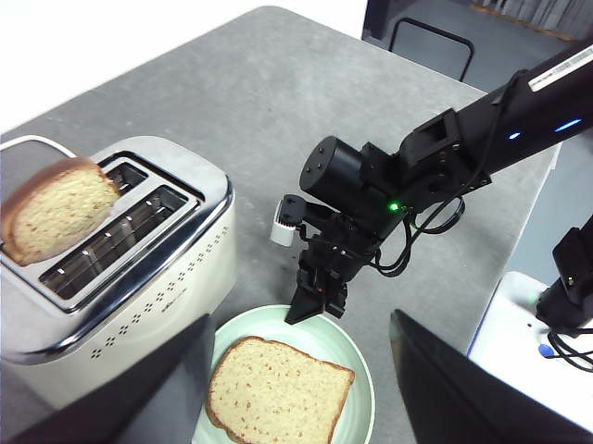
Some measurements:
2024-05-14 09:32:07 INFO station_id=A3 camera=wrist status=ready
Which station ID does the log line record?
The log line records station ID A3.

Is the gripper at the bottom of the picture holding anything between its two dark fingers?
No, nothing visible

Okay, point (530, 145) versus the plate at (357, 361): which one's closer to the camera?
point (530, 145)

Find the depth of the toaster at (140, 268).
35.9cm

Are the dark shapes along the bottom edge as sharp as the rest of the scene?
No, they look blurry while the tabletop scene behind them is clearer.

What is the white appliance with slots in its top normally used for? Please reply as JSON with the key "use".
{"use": "toasting bread"}

